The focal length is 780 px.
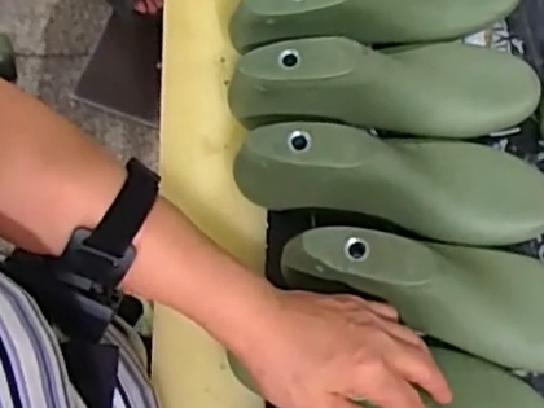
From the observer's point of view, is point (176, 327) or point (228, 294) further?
point (176, 327)

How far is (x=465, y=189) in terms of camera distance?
56.1cm

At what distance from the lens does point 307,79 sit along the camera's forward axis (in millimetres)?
548

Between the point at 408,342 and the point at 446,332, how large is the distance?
2.17 inches

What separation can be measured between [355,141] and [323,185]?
1.65 inches

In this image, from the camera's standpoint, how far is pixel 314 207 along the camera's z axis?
575 millimetres

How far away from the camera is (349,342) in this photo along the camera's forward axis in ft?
1.493

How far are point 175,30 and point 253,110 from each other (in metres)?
0.124

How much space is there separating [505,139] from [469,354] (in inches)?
7.03

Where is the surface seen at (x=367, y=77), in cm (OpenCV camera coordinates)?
(6.8, -9.0, 55.2)

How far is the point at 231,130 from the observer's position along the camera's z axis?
0.641 m

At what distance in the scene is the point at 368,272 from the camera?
1.662 feet

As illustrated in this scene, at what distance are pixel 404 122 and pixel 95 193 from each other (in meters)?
0.260

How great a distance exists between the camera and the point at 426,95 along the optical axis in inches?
22.73

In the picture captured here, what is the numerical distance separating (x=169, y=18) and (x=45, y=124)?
0.273 meters

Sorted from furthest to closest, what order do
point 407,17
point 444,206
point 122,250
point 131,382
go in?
1. point 407,17
2. point 444,206
3. point 131,382
4. point 122,250

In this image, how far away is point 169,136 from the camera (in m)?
0.624

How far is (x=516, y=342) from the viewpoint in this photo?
0.539m

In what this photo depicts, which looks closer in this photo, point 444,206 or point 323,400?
point 323,400

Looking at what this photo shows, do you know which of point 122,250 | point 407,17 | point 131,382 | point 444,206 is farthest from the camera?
point 407,17

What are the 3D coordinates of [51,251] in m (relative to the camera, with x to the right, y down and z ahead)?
(-0.118, 0.025, 0.425)

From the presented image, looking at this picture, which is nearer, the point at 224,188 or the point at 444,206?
the point at 444,206

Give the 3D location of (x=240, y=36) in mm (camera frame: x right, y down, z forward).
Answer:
(-24, -129, 598)
